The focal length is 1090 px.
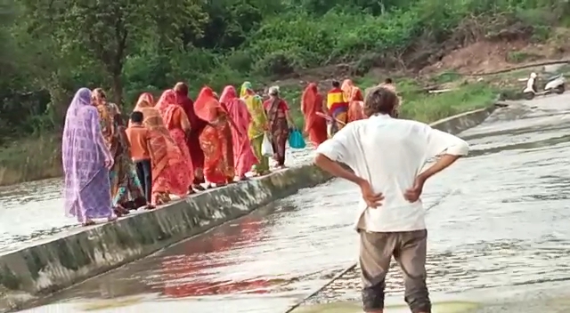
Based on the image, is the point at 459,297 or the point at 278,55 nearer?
the point at 459,297

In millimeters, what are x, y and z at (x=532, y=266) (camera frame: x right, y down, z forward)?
(1980, 881, 8742)

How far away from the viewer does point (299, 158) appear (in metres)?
23.2

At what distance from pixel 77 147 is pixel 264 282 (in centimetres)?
338

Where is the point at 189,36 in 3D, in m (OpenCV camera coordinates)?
(-5.13, -6.47, 58.50)

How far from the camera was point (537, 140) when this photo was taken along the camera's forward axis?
2303cm

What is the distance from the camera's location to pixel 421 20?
58.6 m

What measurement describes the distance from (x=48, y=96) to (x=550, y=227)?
4155 cm

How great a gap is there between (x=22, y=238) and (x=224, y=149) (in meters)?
3.47

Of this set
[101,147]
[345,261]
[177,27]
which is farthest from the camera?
[177,27]

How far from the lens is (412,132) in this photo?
19.8ft

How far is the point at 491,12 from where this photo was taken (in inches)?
2279

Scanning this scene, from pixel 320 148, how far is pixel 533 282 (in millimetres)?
2750

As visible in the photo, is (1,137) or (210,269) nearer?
(210,269)

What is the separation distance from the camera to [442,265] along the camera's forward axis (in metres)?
9.29

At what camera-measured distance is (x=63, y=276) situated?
10.5 metres

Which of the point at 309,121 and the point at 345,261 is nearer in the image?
the point at 345,261

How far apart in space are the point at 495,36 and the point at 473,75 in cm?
467

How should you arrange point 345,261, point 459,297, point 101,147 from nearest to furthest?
1. point 459,297
2. point 345,261
3. point 101,147

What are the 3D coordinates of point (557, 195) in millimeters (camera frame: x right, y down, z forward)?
(3282, 467, 13164)

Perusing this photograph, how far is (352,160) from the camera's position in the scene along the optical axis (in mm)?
6109

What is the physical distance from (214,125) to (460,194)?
3.71 meters

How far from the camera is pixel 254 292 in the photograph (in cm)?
897
